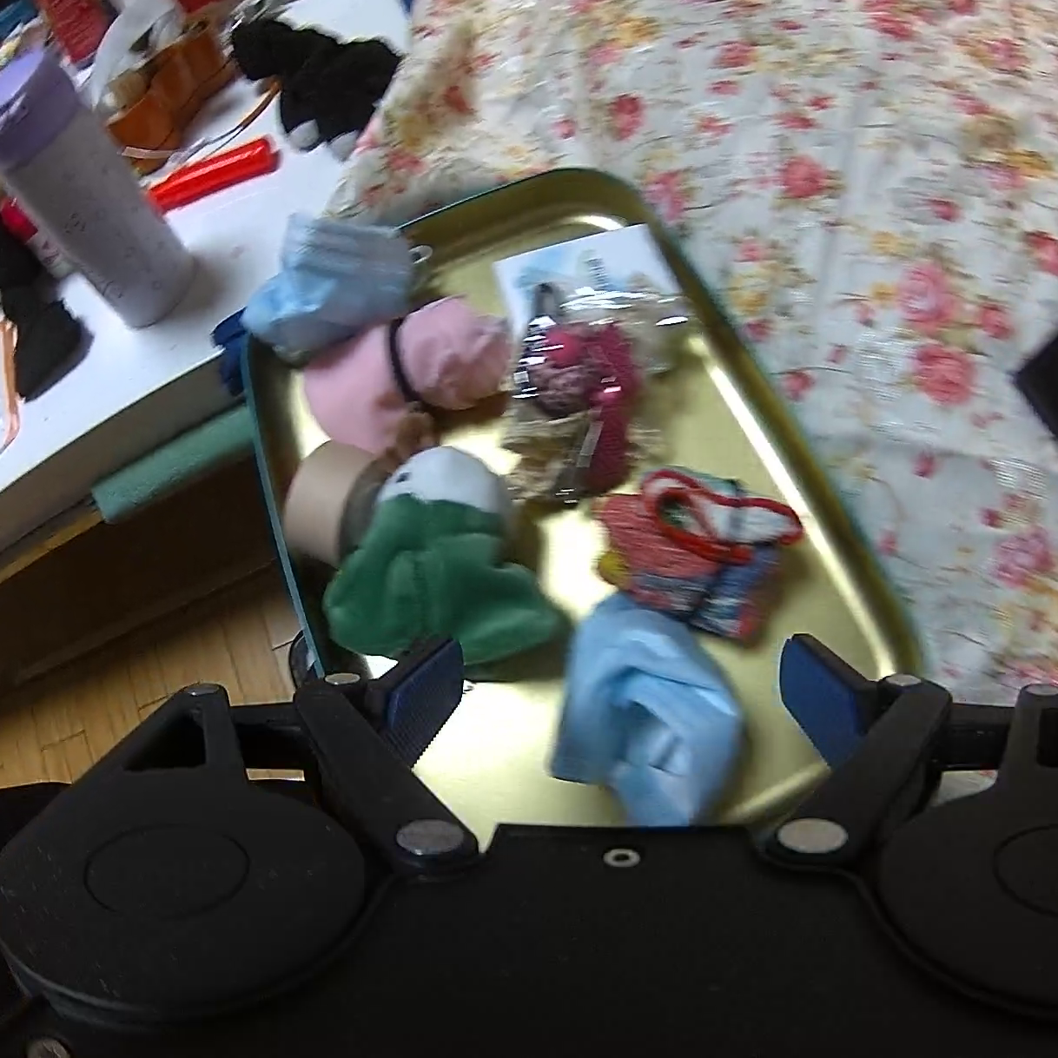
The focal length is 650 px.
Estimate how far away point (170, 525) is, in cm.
52.7
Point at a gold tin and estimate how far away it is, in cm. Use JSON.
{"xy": [823, 491], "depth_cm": 24.4}
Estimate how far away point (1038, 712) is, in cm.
8.1
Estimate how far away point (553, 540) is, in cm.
25.2
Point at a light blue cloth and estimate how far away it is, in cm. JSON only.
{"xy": [645, 703], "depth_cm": 18.6}
